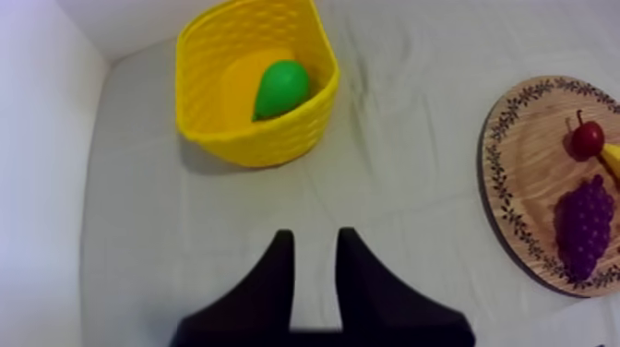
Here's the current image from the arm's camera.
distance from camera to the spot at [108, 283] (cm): 44.5
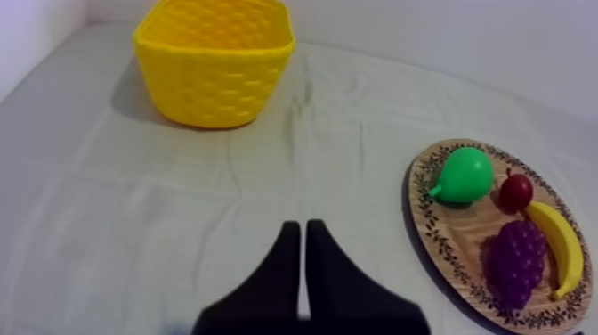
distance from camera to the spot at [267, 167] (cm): 39.9
